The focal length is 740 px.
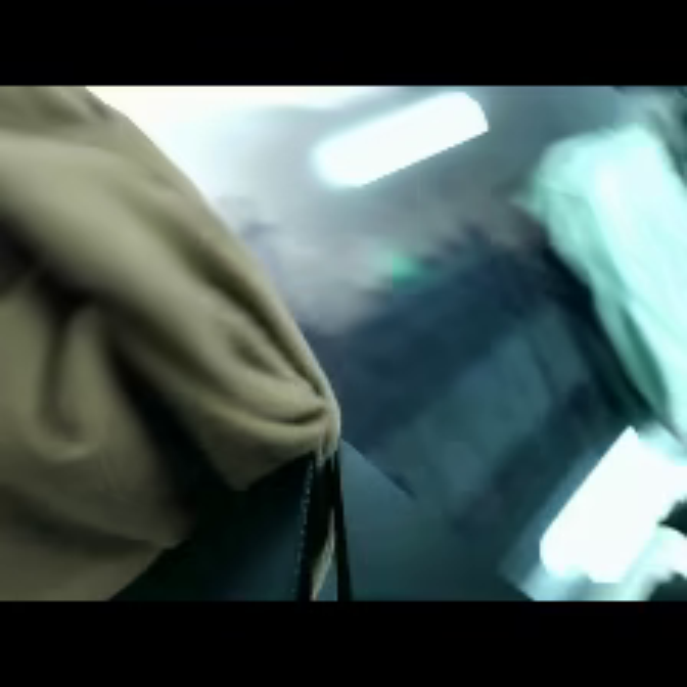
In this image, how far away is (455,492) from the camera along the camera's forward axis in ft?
2.12

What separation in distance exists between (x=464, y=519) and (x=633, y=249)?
362mm

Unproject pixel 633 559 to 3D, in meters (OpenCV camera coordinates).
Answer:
(0.325, 0.213, 0.764)

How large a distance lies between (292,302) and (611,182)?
421 millimetres

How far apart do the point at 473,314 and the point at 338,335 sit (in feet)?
0.56

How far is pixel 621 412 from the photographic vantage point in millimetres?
826

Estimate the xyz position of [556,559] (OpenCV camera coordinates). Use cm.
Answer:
(22.8, 19.8, 71.2)

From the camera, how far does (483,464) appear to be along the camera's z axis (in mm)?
675

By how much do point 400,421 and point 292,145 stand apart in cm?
24.4

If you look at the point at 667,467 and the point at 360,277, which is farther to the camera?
the point at 667,467

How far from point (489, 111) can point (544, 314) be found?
0.715ft

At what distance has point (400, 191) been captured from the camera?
66.2 cm

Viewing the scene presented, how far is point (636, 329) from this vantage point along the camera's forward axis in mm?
786

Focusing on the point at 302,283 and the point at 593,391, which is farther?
the point at 593,391

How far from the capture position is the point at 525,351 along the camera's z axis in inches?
29.15

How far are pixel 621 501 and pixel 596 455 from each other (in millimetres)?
59

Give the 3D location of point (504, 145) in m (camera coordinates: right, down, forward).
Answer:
(0.192, -0.219, 0.769)

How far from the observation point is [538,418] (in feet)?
2.42

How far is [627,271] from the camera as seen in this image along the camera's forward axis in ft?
2.57

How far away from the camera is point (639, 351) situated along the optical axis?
0.80 m
